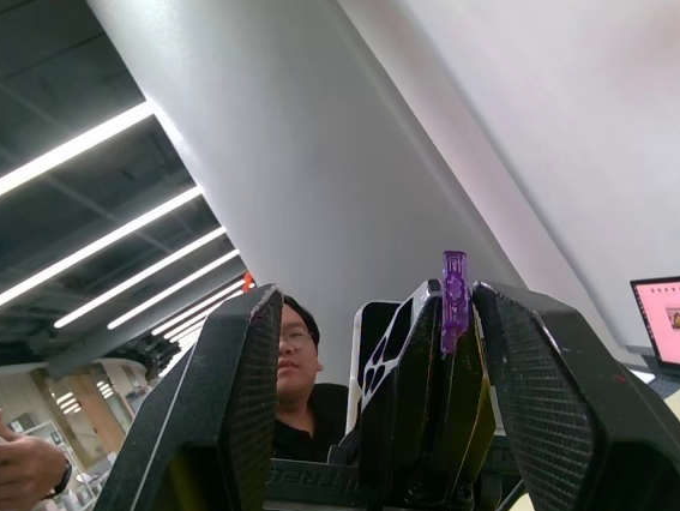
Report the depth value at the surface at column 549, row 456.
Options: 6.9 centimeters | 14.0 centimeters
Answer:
6.9 centimeters
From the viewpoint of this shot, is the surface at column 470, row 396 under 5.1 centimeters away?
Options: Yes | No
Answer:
No
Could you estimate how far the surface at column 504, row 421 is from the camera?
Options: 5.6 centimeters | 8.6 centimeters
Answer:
8.6 centimeters
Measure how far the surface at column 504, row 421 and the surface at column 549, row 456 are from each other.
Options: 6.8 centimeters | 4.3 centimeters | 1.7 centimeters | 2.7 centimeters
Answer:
1.7 centimeters
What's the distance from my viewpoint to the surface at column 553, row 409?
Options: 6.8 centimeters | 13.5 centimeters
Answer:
6.8 centimeters
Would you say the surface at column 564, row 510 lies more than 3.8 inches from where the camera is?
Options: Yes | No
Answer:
No
